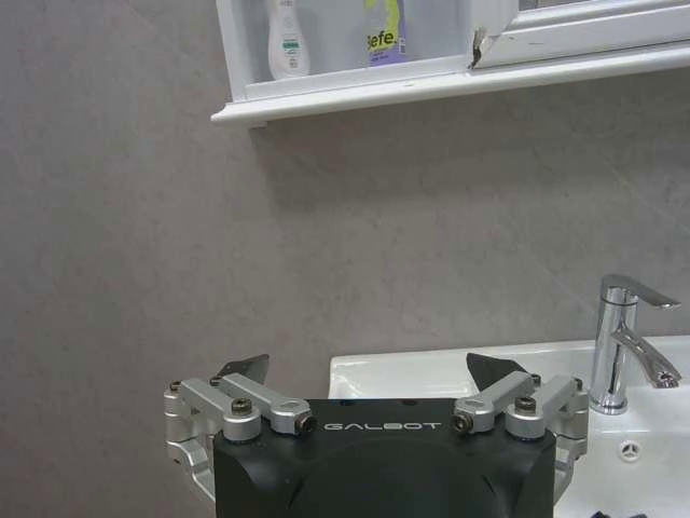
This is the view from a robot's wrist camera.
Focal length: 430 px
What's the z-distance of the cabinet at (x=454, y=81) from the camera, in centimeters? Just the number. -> 45.2
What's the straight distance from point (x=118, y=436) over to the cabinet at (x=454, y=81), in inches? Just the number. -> 32.2
